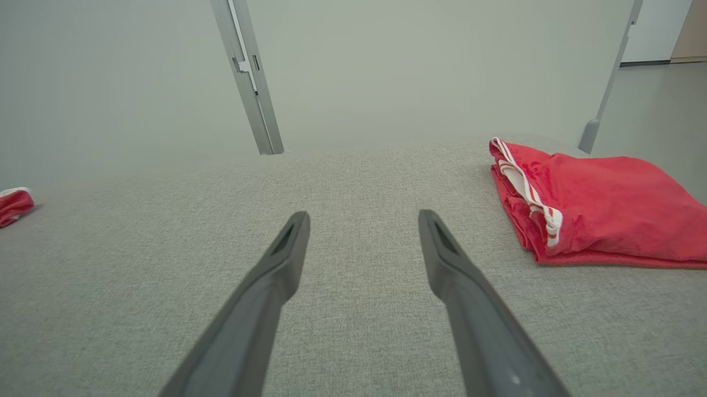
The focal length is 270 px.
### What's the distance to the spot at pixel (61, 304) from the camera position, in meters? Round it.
Depth: 0.23 m.

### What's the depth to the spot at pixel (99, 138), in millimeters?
Roughly 757 mm from the viewpoint.

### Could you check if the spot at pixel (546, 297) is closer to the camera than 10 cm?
no

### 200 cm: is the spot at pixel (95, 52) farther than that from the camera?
no

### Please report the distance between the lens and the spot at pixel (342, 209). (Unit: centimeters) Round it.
Approximately 30 cm.

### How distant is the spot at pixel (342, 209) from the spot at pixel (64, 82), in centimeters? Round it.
Estimated: 89 cm.

